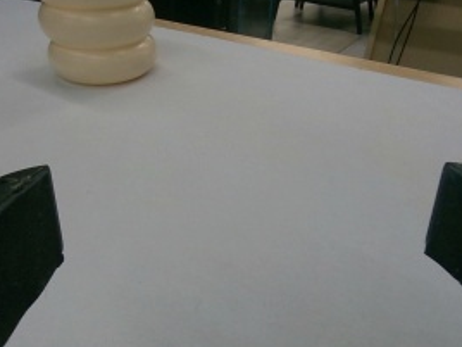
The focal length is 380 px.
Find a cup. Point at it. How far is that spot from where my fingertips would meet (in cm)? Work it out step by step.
Where the fingertips would meet: at (246, 206), depth ≈ 11.2 cm
Cup: at (99, 30), depth ≈ 31.4 cm
Forward = object depth - fingertip depth = 31.4 - 11.2 = 20.2 cm
Right of the fingertips ≈ -10.8 cm
Down from the fingertips ≈ -13.6 cm
Total distance = √(forward² + right² + down²) = √(20.2² + (-10.8)² + (-13.6)²) = 26.6 cm
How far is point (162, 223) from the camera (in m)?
0.201
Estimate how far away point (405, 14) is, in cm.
133.2
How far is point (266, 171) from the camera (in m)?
0.242
